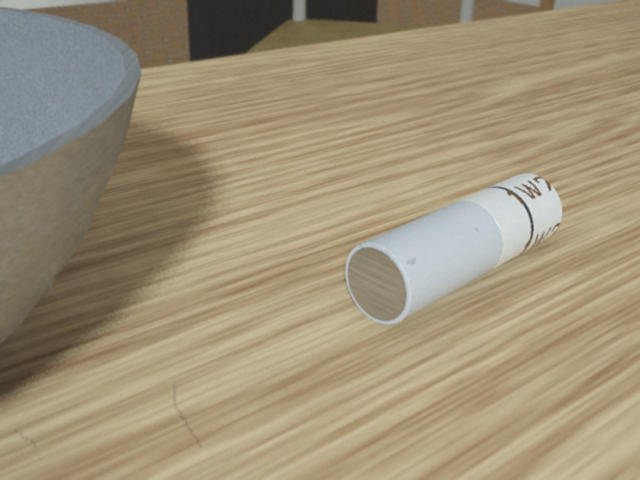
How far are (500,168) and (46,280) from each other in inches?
7.87

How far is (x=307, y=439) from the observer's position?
0.150 metres

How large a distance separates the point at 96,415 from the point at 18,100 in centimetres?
9.2

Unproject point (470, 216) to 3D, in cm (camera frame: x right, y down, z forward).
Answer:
(3.9, -0.6, 19.9)

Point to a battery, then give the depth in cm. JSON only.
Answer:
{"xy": [450, 247], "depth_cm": 18.9}

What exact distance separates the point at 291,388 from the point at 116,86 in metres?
0.073

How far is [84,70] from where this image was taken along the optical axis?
0.182 m

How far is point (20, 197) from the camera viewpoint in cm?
10.3

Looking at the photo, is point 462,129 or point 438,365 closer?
point 438,365

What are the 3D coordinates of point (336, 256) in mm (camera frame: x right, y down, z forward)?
(5, 5, 221)

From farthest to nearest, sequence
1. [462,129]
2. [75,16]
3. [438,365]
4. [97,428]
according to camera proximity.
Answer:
[75,16], [462,129], [438,365], [97,428]

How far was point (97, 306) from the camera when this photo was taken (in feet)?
0.634

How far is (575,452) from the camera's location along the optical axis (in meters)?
0.149

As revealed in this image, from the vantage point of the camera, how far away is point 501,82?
1.337 ft

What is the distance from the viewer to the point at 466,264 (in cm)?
19.2

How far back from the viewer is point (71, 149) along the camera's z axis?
11.2cm

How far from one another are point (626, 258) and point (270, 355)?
114 mm

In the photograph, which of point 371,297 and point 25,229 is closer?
point 25,229
